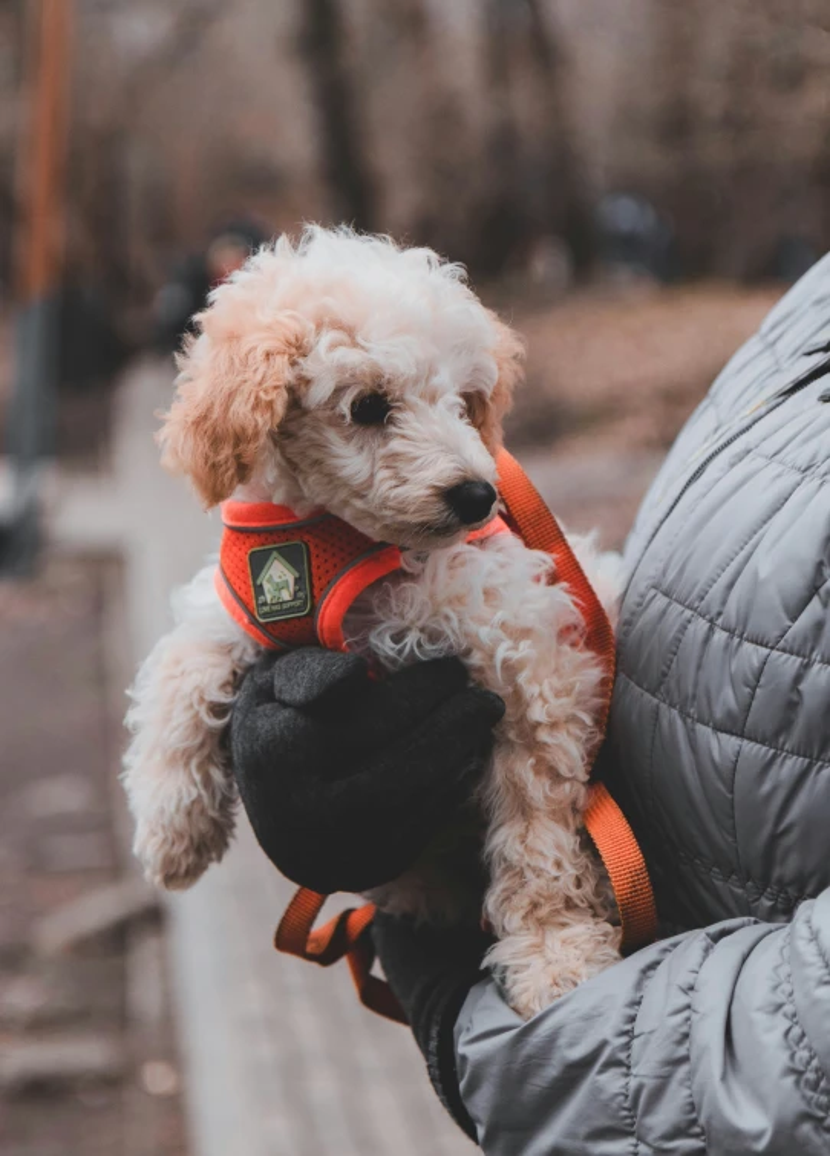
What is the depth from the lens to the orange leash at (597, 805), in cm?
127.7
